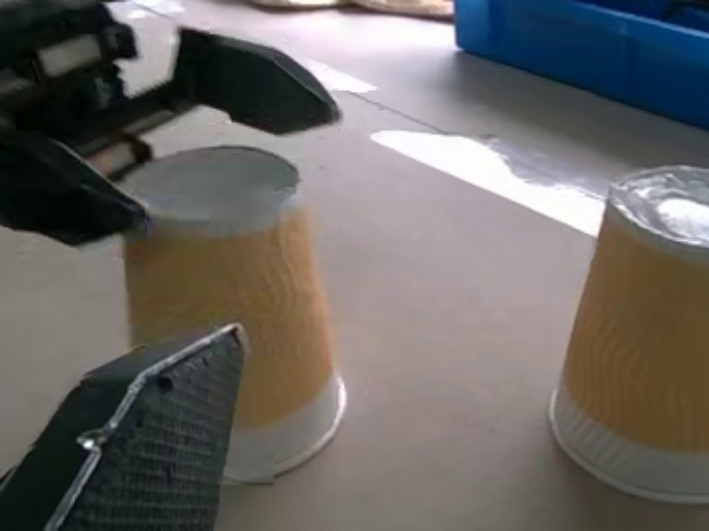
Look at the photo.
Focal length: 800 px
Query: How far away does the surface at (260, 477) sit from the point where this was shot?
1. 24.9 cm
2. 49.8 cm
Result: 1. 24.9 cm
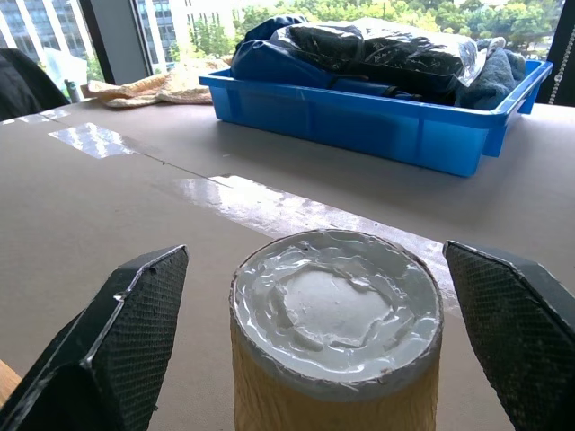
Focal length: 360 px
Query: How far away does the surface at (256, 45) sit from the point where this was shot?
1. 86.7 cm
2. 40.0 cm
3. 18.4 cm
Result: 2. 40.0 cm
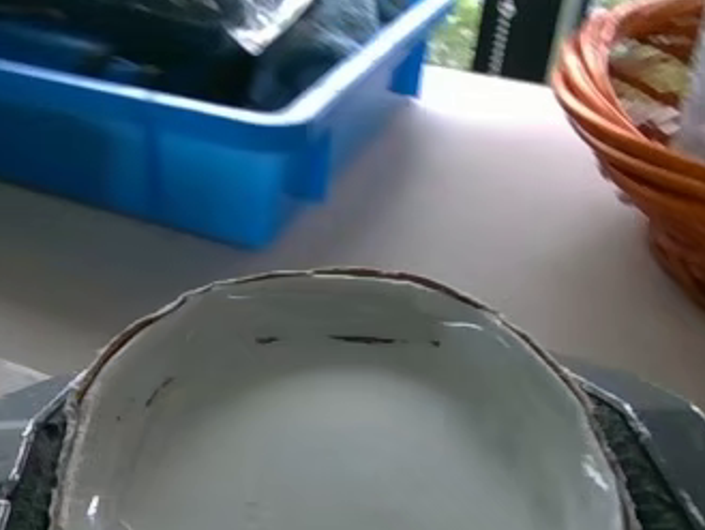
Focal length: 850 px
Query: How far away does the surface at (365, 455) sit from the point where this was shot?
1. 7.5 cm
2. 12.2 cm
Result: 1. 7.5 cm
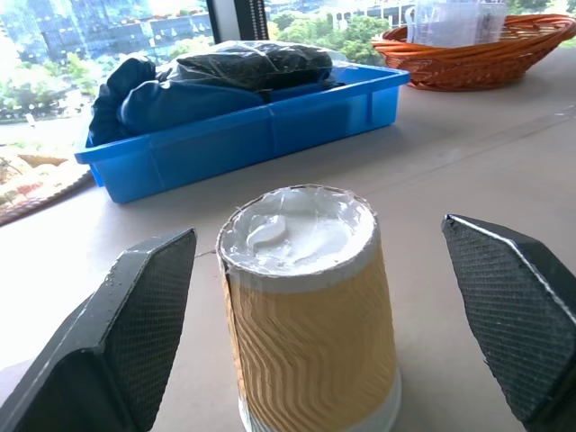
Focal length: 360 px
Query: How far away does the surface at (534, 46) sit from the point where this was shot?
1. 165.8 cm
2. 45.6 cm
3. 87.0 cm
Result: 2. 45.6 cm
